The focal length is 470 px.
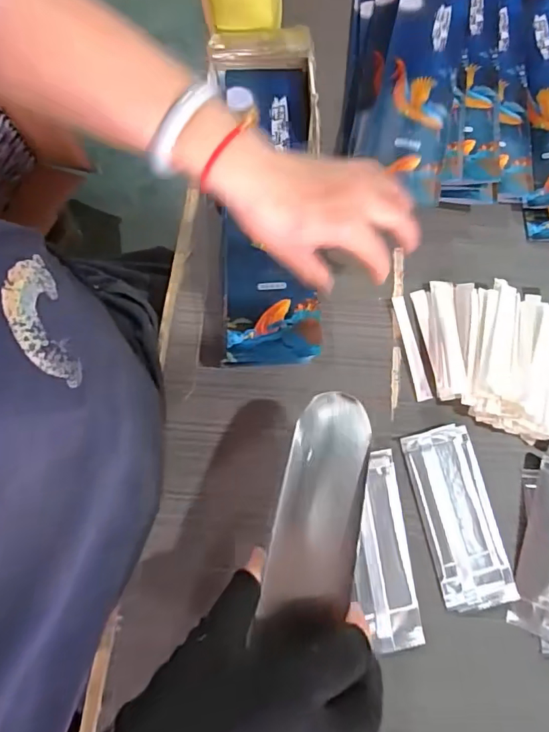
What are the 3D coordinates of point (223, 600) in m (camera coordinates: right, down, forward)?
(-0.025, 0.127, 0.316)

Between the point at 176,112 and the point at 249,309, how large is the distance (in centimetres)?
16.8

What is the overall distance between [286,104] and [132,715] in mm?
440

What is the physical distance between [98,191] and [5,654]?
1104mm

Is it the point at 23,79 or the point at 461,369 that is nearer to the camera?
the point at 23,79

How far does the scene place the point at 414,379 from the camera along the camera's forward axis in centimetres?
40.4

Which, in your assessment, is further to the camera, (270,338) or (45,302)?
(270,338)

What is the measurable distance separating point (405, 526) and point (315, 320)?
0.572ft

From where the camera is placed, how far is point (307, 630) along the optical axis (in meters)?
0.30

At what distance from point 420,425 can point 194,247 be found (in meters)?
0.26

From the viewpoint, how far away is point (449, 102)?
0.39 m

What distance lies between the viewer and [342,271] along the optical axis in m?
0.42

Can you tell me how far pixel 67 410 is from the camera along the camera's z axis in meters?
0.23

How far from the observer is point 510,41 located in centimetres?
42.2

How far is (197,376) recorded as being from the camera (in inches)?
16.44

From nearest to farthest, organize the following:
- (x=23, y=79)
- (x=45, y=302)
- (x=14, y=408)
(x=14, y=408), (x=45, y=302), (x=23, y=79)

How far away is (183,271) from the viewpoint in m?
0.43

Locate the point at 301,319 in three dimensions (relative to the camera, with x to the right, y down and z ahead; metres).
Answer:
(0.025, -0.044, 0.388)

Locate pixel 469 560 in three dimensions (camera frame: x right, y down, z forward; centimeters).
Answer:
(15.2, 14.0, 38.2)

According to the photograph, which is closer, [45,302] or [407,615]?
[45,302]

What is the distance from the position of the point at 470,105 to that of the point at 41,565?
46.4cm

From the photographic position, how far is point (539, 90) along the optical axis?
407 millimetres

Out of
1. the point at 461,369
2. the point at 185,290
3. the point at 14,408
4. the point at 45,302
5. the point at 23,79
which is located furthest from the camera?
the point at 185,290
